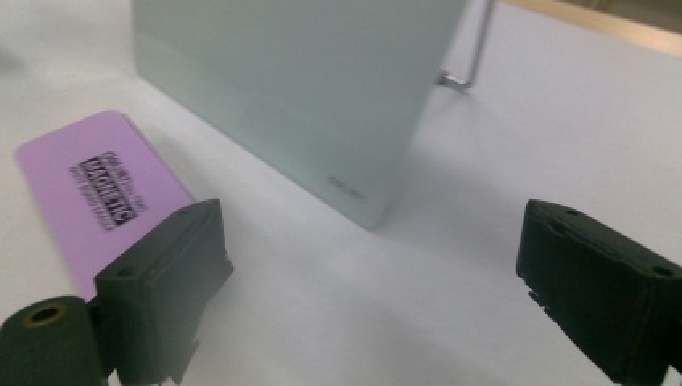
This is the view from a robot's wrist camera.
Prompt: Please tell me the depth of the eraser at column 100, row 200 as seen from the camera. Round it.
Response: 6 in

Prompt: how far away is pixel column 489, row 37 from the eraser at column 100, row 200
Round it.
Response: 12 in

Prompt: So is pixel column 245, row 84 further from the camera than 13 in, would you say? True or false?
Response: false

